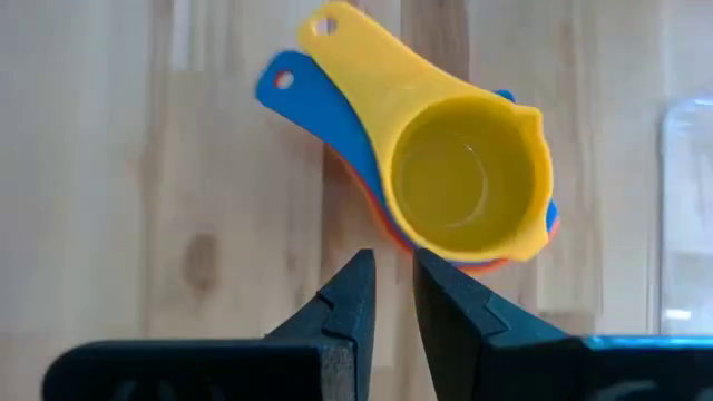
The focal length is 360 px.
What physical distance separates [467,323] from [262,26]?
0.679ft

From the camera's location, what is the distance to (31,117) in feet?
0.63

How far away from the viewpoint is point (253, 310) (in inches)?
7.86

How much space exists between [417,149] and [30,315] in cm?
21.7

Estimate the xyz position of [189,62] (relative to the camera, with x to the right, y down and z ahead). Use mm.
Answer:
(-99, -79, 204)

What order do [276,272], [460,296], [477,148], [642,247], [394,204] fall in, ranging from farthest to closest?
[642,247] → [276,272] → [477,148] → [394,204] → [460,296]

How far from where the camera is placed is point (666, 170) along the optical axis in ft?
0.77

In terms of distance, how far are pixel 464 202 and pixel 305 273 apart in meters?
0.10

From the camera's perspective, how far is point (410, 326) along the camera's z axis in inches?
8.24

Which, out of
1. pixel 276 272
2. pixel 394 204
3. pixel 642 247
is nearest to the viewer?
pixel 394 204

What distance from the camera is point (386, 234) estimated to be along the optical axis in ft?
0.69

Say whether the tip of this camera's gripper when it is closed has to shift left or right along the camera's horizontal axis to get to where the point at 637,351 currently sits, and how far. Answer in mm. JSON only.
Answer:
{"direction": "right", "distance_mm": 16}

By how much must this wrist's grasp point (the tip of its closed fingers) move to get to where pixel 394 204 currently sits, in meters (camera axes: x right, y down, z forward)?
(0.002, -0.017, 0.037)

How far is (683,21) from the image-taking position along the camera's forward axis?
0.24m

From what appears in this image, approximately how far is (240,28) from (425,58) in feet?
0.36

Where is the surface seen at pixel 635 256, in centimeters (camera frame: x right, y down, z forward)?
(17.5, 3.5, 22.9)

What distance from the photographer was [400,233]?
6.03 inches

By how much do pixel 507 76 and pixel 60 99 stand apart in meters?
0.26

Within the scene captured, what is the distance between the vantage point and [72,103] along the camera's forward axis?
0.20 m

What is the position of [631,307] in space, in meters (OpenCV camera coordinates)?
(0.170, 0.068, 0.226)

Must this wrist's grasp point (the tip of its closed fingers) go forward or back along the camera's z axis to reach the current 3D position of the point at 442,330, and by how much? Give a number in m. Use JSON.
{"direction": "back", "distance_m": 0.031}

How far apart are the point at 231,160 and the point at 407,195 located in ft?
0.34

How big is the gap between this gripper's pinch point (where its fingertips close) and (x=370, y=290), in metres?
0.03

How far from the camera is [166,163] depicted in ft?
0.65

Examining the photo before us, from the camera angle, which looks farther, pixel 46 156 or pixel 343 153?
pixel 46 156

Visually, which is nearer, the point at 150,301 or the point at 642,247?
the point at 150,301
